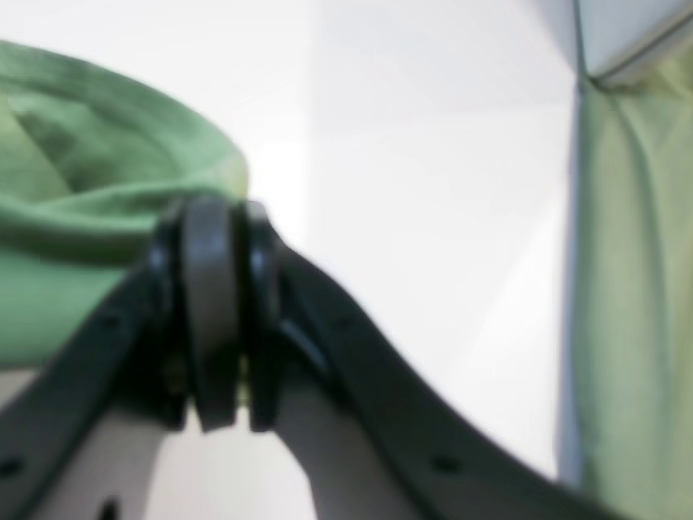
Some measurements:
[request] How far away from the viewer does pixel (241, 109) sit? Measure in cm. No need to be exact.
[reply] 27 centimeters.
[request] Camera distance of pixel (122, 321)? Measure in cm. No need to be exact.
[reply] Maybe 8 centimeters.
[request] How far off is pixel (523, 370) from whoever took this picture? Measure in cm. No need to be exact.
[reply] Roughly 29 centimeters from the viewpoint.
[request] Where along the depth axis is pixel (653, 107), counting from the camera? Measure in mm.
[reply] Close to 380 millimeters.
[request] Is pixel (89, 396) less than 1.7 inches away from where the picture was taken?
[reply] No.
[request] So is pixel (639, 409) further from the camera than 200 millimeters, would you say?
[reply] Yes.
